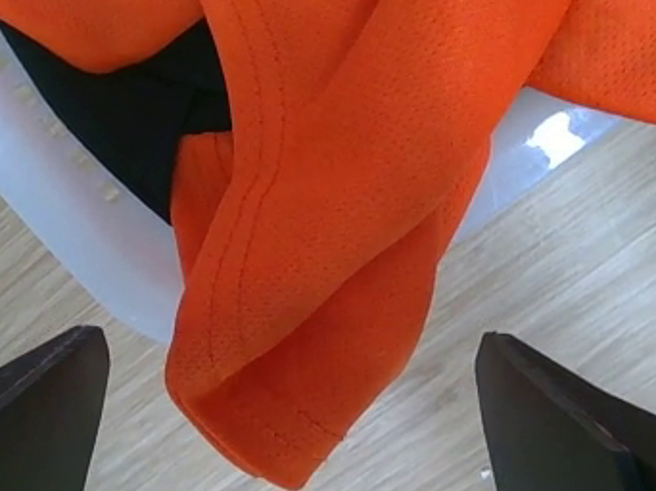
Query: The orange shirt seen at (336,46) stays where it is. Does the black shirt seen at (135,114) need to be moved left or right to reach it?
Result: Right
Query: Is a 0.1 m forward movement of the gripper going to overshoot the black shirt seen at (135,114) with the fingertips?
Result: Yes
